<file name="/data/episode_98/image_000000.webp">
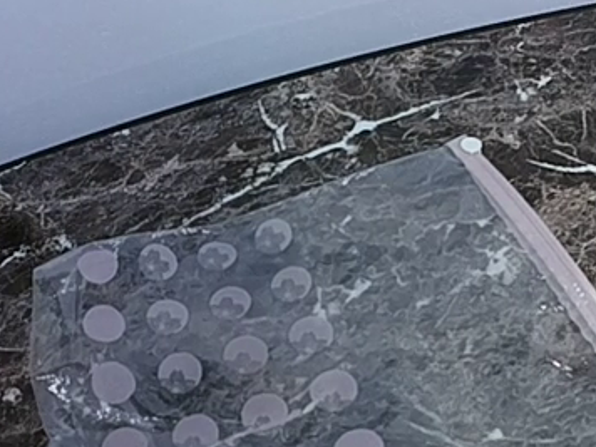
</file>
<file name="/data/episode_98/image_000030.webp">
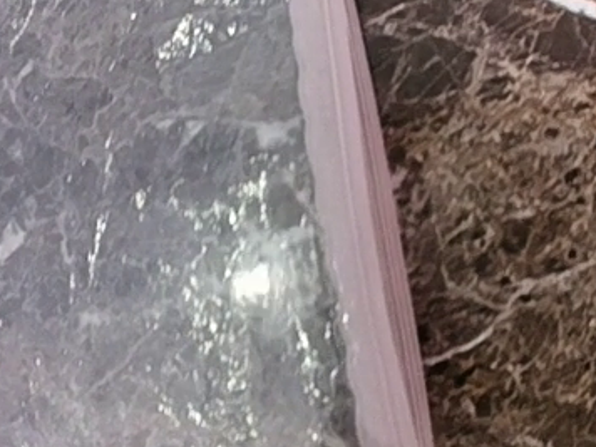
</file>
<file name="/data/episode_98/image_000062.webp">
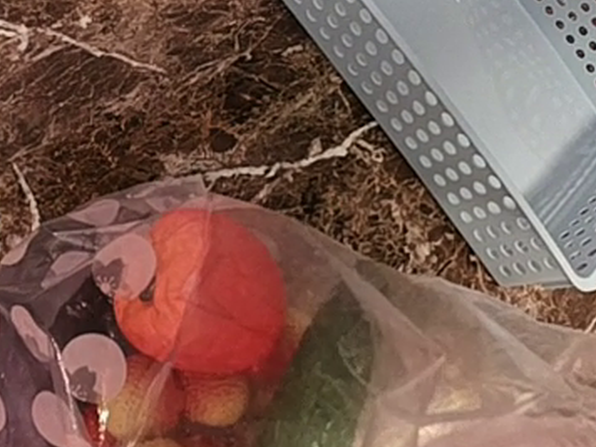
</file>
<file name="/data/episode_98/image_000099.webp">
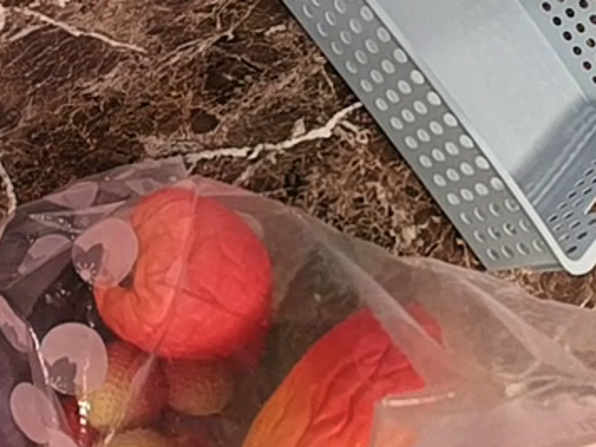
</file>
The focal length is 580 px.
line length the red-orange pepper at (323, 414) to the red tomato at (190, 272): 66 mm.
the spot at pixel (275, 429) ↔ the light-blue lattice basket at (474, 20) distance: 354 mm.
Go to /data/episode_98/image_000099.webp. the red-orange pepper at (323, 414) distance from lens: 165 mm.
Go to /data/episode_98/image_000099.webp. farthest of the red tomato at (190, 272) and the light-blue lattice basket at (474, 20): The light-blue lattice basket.
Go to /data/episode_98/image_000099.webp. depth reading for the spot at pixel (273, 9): 357 mm.
